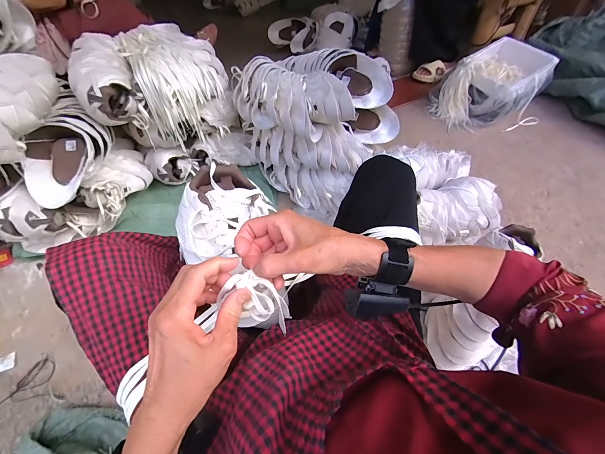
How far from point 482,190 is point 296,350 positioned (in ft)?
2.614

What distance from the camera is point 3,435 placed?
0.679 metres

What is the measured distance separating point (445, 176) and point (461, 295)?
27.36 inches

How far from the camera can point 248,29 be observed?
2.114 m

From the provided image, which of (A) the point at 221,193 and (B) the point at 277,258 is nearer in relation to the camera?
(B) the point at 277,258

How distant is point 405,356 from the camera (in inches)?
10.47

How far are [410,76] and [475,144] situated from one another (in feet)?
1.646

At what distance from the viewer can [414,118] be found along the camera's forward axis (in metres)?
1.205

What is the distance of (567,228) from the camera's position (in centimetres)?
93.2

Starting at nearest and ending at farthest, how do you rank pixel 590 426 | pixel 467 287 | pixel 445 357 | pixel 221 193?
pixel 590 426 → pixel 467 287 → pixel 221 193 → pixel 445 357

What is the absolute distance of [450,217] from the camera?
2.607 feet

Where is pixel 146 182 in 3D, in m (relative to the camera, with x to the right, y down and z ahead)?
(-0.496, -0.142, 0.909)

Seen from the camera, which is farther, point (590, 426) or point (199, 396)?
point (199, 396)

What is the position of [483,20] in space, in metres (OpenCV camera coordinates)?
(0.749, -0.852, 1.178)

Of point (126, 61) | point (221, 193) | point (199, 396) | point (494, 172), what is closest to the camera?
point (199, 396)

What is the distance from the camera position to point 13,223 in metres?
0.700

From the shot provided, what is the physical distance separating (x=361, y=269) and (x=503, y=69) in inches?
51.42

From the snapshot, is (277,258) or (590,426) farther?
(277,258)

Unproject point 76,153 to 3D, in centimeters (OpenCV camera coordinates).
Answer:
(-59.2, -19.3, 74.8)

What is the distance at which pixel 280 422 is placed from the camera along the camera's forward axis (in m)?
0.239

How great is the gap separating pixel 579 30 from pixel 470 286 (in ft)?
5.642

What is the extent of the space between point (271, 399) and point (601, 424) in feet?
0.701

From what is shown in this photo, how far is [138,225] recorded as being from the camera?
966mm
